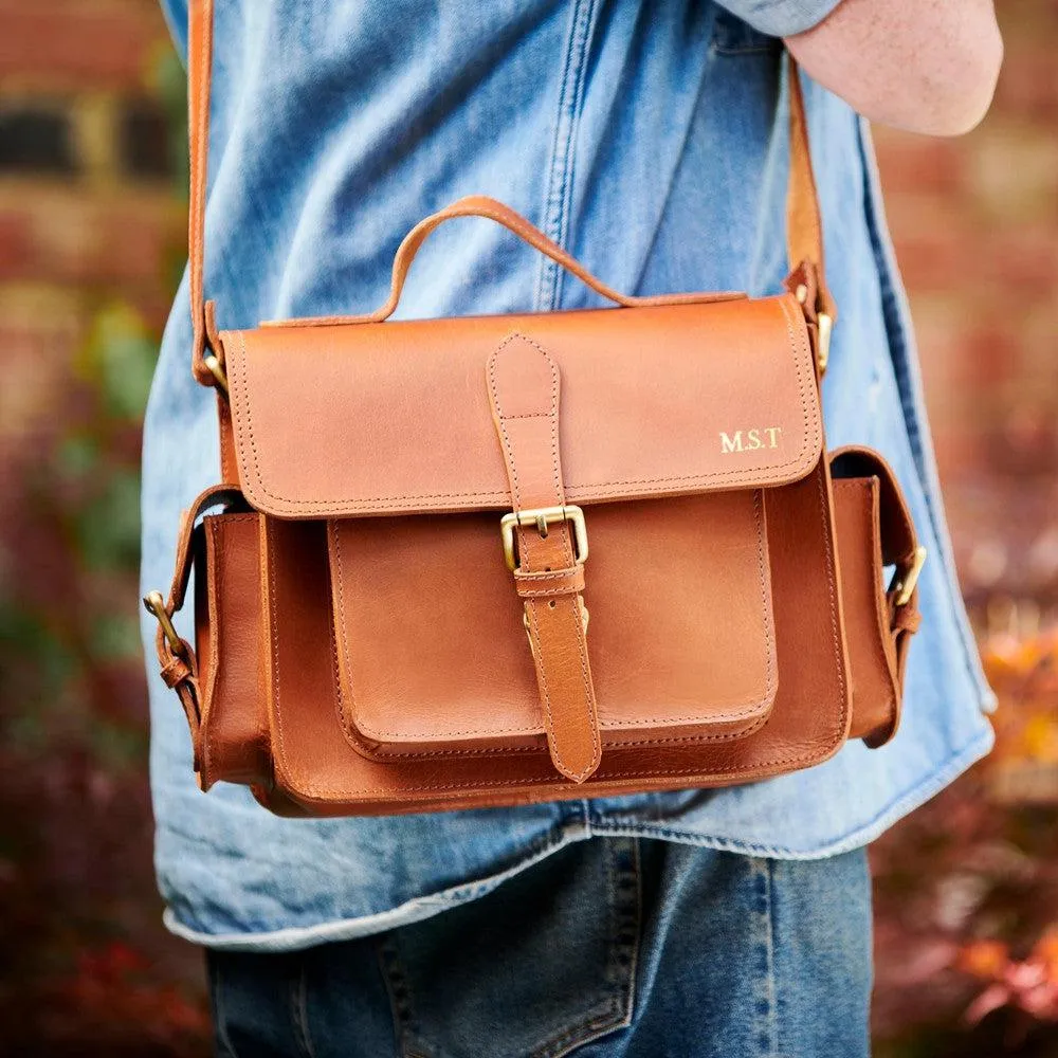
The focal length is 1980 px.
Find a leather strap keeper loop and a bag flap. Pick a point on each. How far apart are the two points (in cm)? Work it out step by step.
Leather strap keeper loop: at (550, 582), depth ≈ 91.0 cm
Bag flap: at (445, 425), depth ≈ 92.9 cm
Gap across the image ≈ 8.8 cm
Depth gap = 92.9 - 91.0 = 1.9 cm
Total distance = √(gap across the image² + depth gap²) = √(8.8² + 1.9²) = 9.0 cm
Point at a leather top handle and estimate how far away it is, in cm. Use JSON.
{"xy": [512, 224], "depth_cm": 91.8}
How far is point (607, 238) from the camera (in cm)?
98.5
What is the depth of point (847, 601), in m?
0.989
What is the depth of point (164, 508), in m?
1.083
